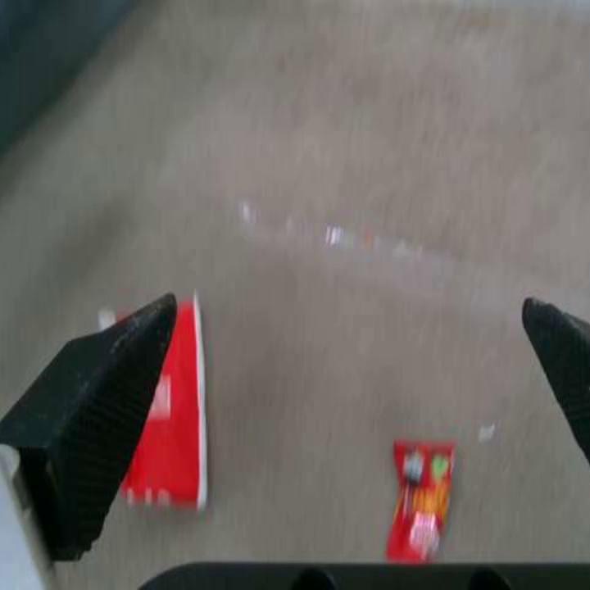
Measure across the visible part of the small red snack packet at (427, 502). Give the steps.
Physical span ~ 4.0 cm
Edges: (397, 500), (449, 504)
Span in the image = sqrt((449 - 397)**2 + (504 - 500)**2) = 52 px
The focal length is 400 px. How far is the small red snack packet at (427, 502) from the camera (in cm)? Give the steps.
Distance from the camera = focal length * physical span / span in the image = 400 * 4.0 / 52 = 30.8 cm
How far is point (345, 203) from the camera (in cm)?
46.2
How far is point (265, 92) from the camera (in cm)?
57.4
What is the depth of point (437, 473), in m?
0.319
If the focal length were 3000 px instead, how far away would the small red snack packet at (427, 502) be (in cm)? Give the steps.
Distance from the camera = focal length * physical span / span in the image = 3000 * 4.0 / 52 = 230.8 cm
